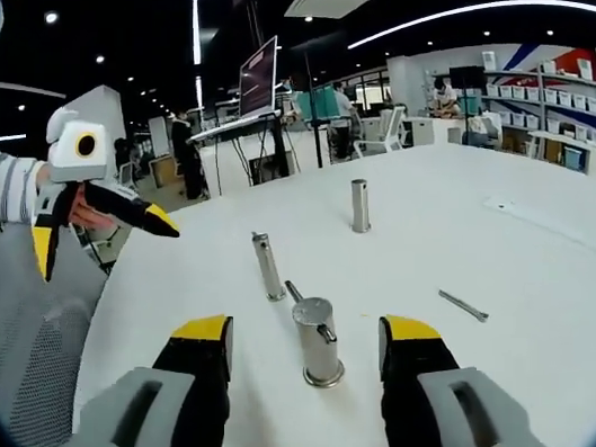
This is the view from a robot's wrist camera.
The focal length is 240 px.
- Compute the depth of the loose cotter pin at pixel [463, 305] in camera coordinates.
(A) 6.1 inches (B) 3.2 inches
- A
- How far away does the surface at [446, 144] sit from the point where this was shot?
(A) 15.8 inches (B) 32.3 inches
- B
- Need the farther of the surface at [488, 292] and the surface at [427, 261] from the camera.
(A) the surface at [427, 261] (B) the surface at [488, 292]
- A
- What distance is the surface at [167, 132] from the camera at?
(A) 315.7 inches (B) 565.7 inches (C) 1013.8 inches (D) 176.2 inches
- D
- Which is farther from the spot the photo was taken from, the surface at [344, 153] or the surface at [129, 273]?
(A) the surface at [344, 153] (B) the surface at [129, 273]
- A
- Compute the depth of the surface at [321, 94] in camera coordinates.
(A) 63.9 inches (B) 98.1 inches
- A
